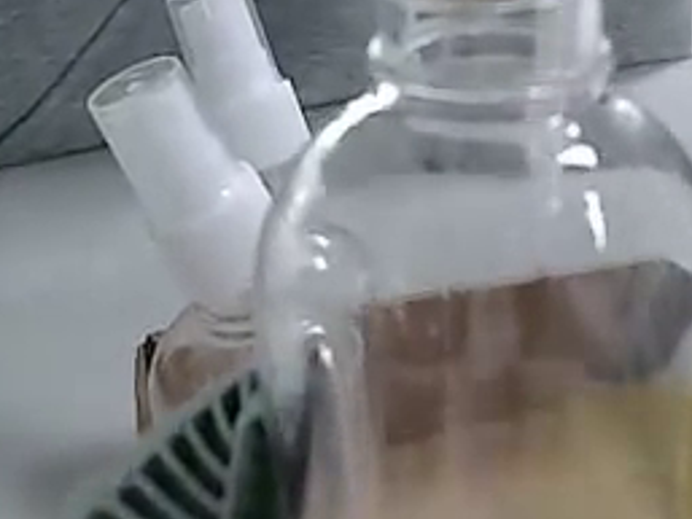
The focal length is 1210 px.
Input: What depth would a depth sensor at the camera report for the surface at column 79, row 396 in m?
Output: Its depth is about 0.366 m.
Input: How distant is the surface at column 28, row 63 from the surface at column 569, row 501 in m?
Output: roughly 0.349 m
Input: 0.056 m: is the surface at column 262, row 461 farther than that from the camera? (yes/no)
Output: yes
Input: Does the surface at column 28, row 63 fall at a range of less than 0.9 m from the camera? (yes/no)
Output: yes
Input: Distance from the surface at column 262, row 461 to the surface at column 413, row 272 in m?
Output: It comes to 0.024 m.
